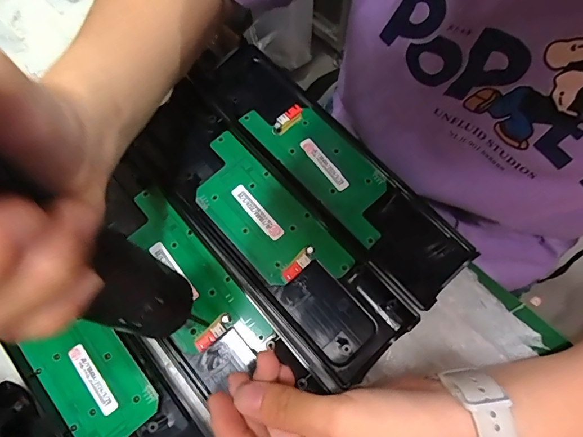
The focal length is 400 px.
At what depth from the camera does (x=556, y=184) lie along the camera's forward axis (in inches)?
9.48

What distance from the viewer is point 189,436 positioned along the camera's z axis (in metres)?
0.257

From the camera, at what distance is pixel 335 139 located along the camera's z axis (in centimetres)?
30.6

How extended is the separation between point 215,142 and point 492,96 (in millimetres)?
190

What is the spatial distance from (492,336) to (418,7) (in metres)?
0.217

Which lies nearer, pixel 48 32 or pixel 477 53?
pixel 477 53

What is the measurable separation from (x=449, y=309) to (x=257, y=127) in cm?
19.4

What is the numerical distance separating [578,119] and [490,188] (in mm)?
74

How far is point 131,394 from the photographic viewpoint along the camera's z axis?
0.255 m

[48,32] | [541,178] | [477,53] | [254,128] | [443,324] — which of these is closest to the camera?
[477,53]

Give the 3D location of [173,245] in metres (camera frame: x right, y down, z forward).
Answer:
(-0.084, 0.019, 0.281)

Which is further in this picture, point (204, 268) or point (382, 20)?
point (204, 268)

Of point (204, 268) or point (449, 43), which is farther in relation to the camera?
point (204, 268)

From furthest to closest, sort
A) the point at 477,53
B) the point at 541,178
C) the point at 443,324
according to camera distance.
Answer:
the point at 443,324 > the point at 541,178 > the point at 477,53

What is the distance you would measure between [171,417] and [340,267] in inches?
5.87

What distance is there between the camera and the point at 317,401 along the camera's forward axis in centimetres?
19.1

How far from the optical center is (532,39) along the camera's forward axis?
203 mm

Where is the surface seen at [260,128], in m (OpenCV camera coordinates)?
(-0.024, -0.070, 0.306)

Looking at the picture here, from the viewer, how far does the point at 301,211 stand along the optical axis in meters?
0.284

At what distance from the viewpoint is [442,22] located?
219 mm

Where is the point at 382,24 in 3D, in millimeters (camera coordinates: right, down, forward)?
(58, -123, 251)

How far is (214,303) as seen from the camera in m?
0.271

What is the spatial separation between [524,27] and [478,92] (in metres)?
0.045
